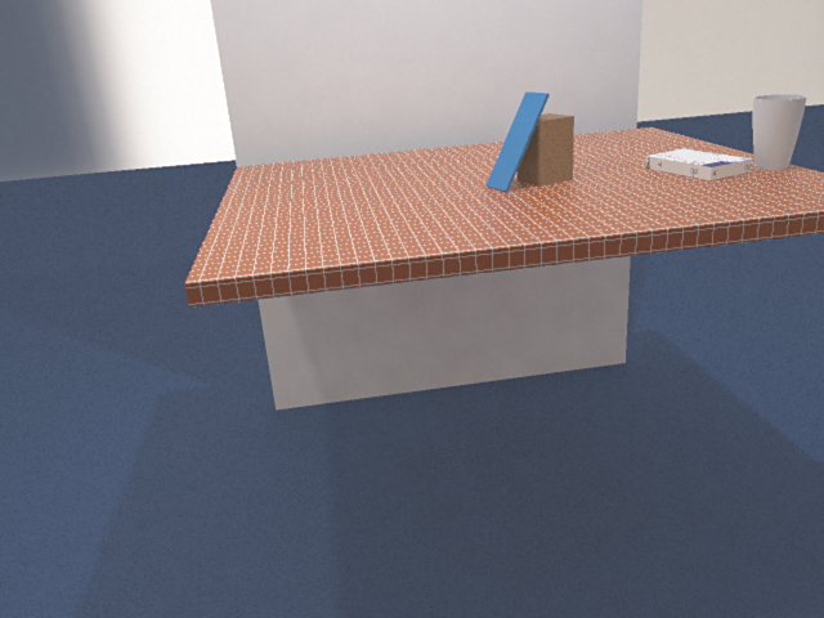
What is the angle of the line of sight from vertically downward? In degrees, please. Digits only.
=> 68
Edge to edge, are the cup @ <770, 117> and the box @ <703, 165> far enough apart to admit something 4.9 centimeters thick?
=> no
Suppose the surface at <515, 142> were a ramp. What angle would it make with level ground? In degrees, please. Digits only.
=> 59
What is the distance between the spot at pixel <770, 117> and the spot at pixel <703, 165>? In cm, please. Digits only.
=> 11.9
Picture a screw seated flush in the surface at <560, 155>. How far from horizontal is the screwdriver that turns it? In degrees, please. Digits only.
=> 0
